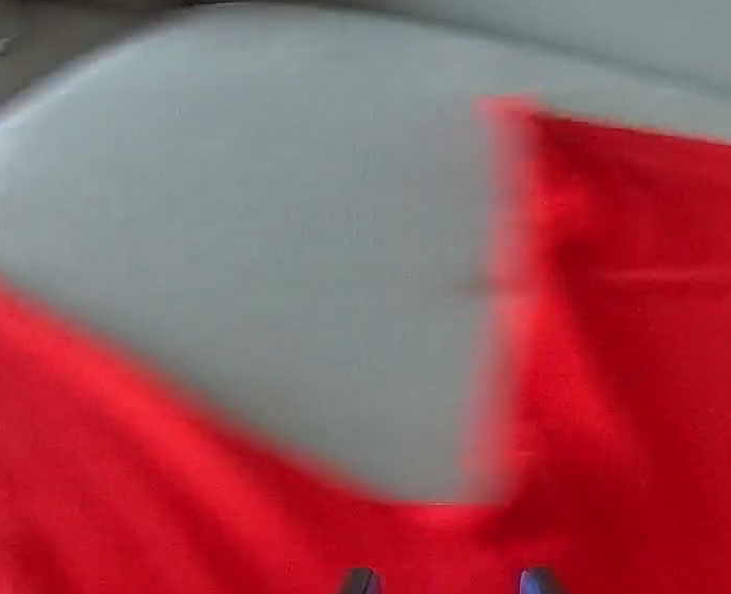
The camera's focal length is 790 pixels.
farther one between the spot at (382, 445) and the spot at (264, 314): The spot at (264, 314).
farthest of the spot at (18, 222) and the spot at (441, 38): The spot at (441, 38).
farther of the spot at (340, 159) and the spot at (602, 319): The spot at (340, 159).
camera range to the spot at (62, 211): 392 mm.
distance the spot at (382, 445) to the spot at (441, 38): 382 mm.
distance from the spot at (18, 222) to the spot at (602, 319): 296 mm.
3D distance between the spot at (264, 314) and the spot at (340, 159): 131 mm.
